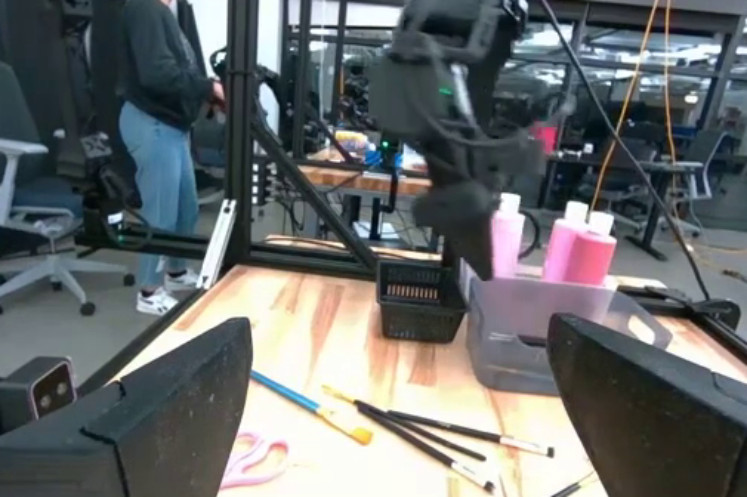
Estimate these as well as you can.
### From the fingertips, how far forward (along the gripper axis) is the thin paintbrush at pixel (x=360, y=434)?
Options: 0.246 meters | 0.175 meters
0.246 meters

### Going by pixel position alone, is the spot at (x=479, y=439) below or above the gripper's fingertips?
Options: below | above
below

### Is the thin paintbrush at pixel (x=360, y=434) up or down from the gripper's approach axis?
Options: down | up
down

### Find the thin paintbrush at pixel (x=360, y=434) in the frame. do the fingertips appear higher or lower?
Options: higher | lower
higher

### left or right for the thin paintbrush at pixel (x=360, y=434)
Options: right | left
left

